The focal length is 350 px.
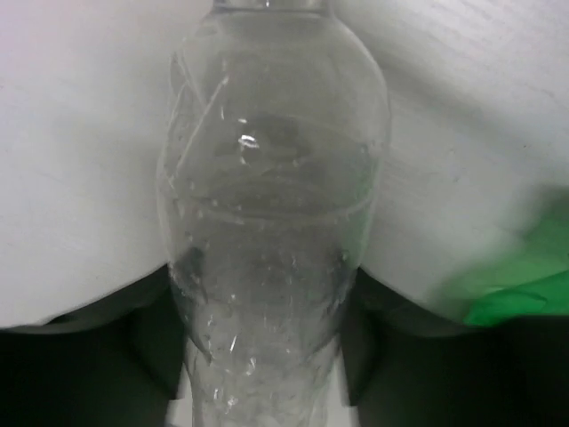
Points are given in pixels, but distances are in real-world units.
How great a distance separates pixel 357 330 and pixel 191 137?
84mm

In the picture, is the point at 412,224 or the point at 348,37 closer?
the point at 348,37

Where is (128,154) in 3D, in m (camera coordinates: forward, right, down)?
(0.137, -0.059, -0.025)

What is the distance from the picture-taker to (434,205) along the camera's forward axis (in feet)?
0.427

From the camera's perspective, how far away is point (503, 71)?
4.06 inches

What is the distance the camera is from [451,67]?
4.12 inches

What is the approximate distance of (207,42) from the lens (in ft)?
0.362

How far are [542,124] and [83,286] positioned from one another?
8.41 inches

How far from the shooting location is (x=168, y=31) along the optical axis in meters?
0.111

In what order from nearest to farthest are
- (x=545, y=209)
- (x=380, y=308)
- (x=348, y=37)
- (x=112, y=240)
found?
(x=380, y=308), (x=348, y=37), (x=545, y=209), (x=112, y=240)

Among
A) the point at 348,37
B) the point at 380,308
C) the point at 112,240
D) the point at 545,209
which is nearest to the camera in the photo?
the point at 380,308

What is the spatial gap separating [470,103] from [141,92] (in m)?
0.110

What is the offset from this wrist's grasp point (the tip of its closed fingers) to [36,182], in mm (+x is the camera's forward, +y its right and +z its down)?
(2, -101, -32)

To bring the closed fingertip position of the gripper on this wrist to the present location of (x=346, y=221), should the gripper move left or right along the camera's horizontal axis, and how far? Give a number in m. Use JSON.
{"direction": "right", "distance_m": 0.031}

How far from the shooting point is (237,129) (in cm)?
11.9

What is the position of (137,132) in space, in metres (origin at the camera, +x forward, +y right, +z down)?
(0.131, -0.053, -0.032)

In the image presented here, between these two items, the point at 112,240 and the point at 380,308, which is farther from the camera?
the point at 112,240

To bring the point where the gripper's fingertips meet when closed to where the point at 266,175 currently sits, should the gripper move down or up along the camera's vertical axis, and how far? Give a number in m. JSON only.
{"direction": "up", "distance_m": 0.031}

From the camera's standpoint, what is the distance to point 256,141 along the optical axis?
120 millimetres

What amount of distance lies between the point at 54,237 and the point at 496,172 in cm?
19.2

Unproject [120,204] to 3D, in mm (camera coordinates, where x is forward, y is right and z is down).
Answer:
(151, -68, -6)

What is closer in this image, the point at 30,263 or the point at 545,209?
the point at 545,209

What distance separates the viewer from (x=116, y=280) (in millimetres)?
178

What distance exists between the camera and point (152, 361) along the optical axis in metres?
0.089

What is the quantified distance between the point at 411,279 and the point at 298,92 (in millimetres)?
93

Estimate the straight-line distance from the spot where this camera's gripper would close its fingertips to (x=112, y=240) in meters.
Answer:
0.074

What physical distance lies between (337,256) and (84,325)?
0.268 feet
